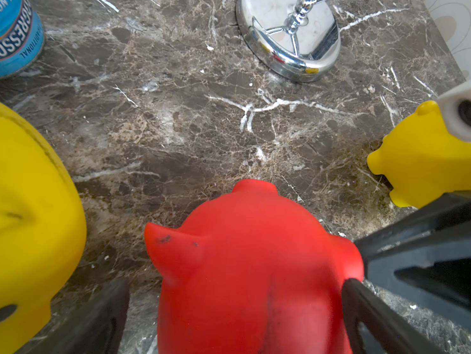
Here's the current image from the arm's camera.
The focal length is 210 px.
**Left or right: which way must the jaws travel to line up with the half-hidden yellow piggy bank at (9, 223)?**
left

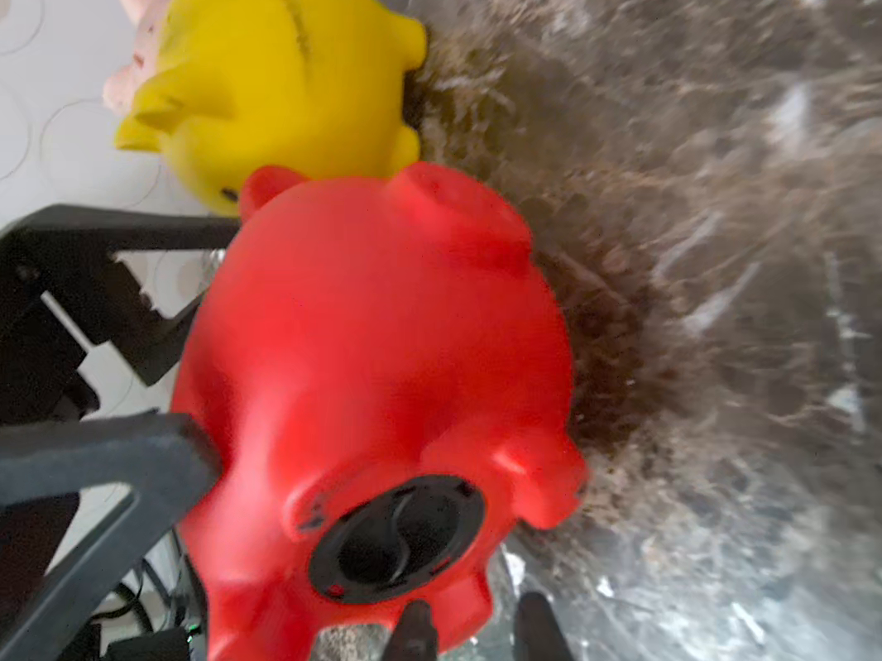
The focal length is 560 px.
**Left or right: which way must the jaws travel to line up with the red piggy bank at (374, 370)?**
left

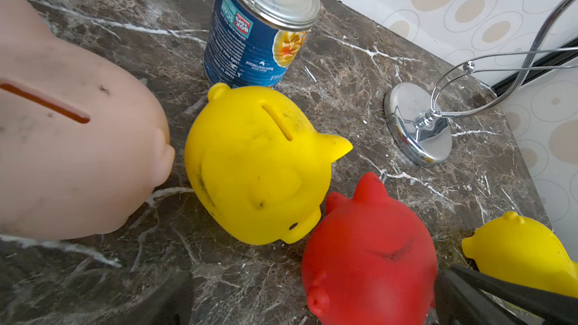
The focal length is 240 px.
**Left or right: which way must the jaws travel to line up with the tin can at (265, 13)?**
left

